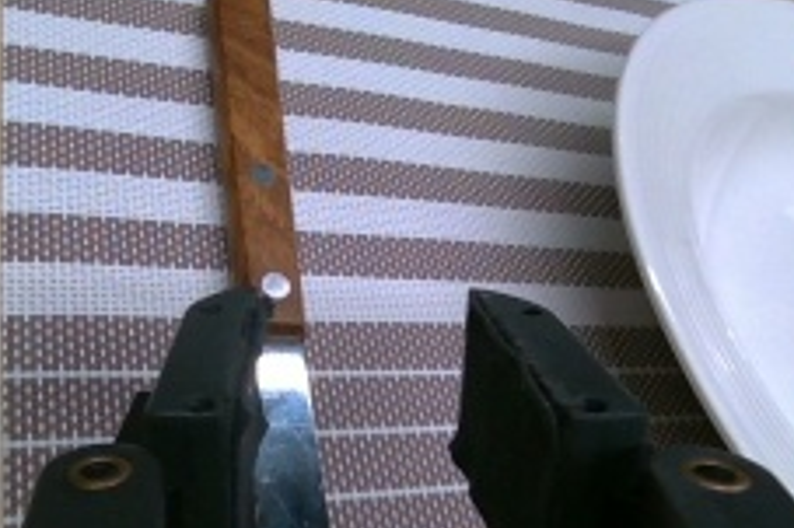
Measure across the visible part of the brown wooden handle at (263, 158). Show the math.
Actual span ≈ 1.4 cm
Edges: (223, 162), (286, 156)
Span in the image = √((286 − 223)² + (162 − 156)²) = 63 px
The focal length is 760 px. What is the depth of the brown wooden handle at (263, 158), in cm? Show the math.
Distance = focal length × actual span / span in the image = 760 × 1.4 / 63 = 16.9 cm
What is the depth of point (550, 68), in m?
0.233
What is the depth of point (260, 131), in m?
0.171
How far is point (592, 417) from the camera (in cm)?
7.4
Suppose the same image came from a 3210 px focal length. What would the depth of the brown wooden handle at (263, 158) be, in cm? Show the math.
Distance = focal length × actual span / span in the image = 3210 × 1.4 / 63 = 71.3 cm
